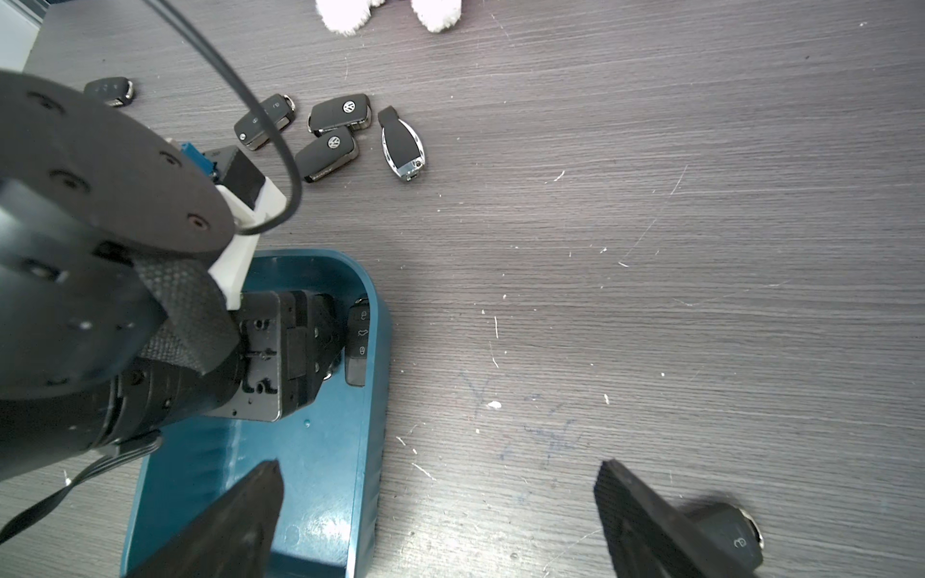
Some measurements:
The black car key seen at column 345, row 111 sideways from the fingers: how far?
10.9 cm to the left
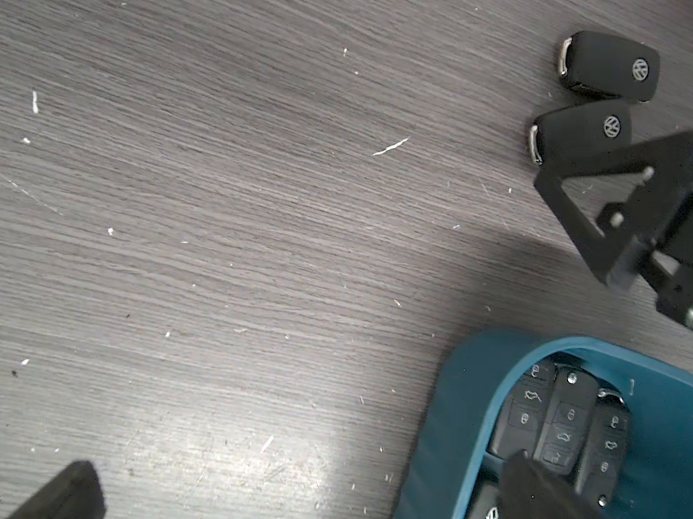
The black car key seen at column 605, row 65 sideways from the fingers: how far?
19.0 cm to the right
